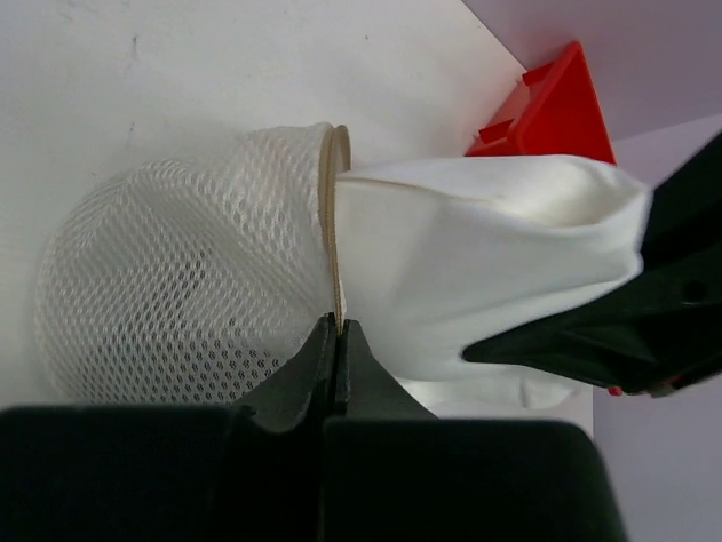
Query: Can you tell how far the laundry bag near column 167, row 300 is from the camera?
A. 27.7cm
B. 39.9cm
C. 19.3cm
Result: C.
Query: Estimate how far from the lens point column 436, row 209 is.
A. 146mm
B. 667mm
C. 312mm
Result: A.
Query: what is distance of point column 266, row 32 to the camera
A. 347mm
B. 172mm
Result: A.
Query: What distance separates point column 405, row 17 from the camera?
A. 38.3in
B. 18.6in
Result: B.
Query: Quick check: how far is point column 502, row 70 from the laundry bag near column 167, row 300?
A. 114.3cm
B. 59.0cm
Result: B.
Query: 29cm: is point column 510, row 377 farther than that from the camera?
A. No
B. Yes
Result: A.
